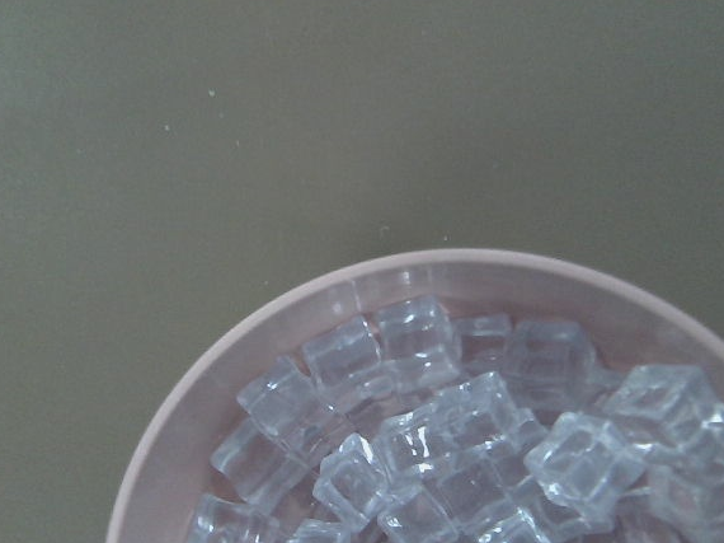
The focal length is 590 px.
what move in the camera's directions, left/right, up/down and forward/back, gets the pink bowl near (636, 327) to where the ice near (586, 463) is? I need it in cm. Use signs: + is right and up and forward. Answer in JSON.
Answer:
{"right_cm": -0.9, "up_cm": -4.5, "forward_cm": 1.5}
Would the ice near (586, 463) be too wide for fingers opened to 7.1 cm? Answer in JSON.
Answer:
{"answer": false}
